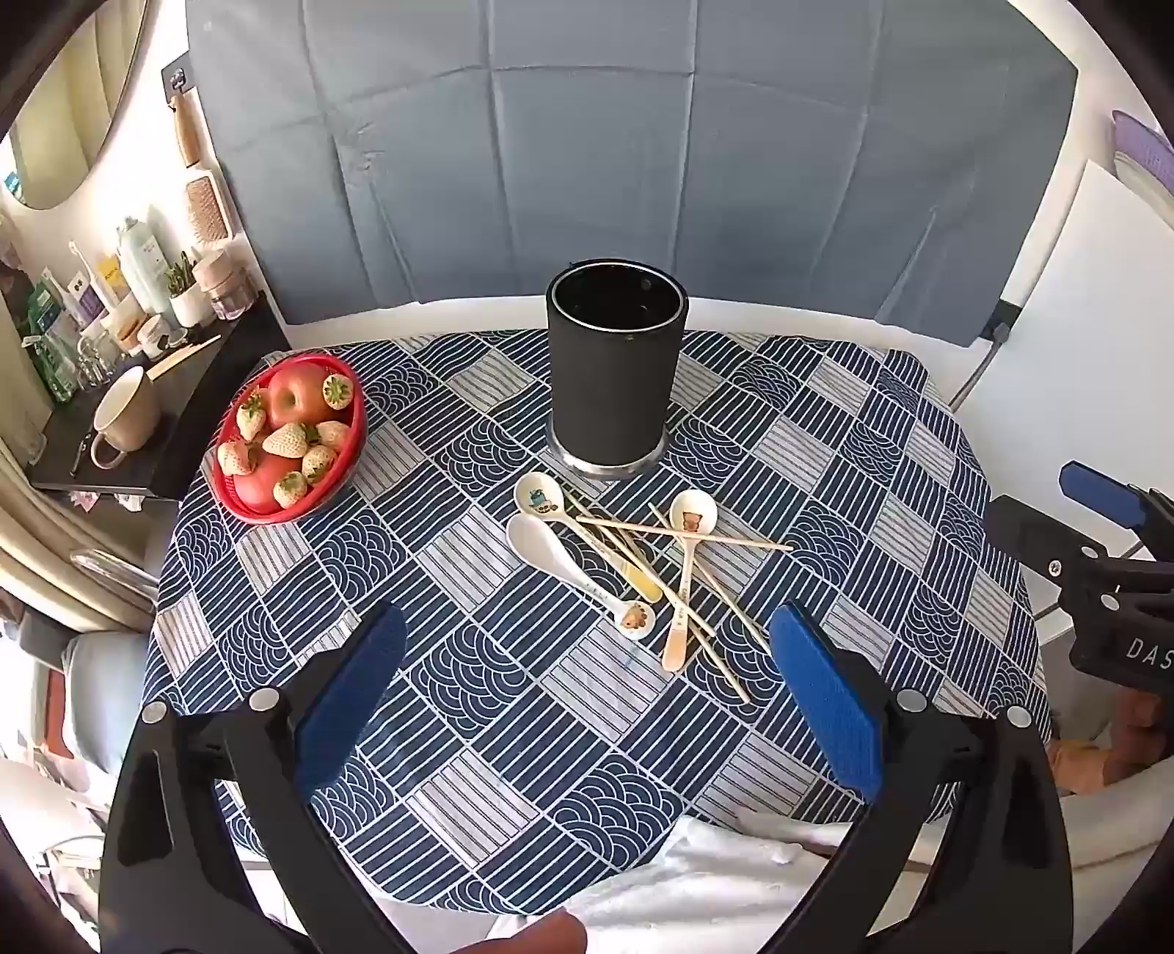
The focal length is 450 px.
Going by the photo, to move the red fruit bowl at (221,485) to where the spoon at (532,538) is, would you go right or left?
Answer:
right
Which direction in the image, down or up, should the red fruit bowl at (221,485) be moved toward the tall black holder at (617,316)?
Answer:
up
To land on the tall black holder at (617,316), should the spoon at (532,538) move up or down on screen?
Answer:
up
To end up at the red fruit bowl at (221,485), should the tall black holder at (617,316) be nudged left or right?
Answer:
left
